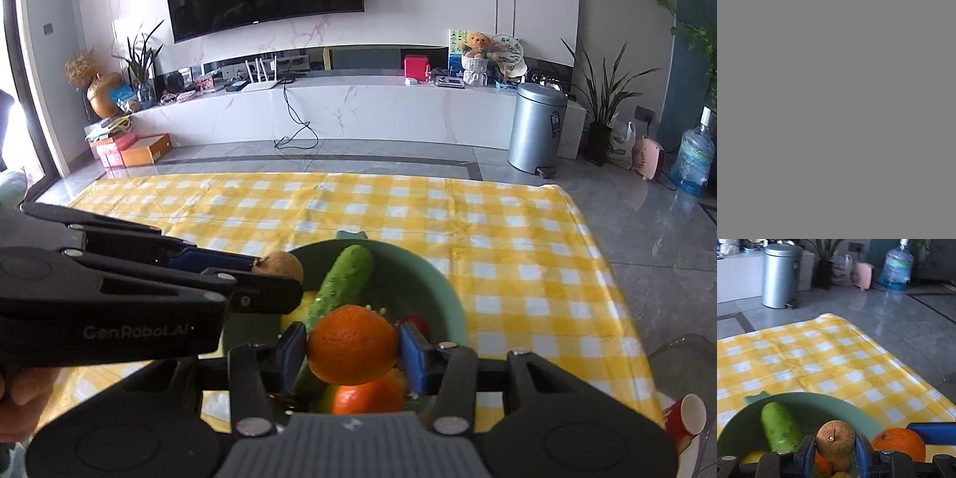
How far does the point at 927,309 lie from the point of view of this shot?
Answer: 2.15 meters
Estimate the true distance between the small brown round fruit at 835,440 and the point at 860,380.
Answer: 0.33 meters
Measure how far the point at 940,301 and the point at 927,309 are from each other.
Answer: 0.44 meters
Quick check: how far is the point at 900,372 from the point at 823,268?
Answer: 1.65 meters
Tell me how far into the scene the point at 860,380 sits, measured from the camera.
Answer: 0.48 meters
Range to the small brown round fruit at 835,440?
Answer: 0.15 meters
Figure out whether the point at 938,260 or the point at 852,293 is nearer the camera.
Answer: the point at 852,293
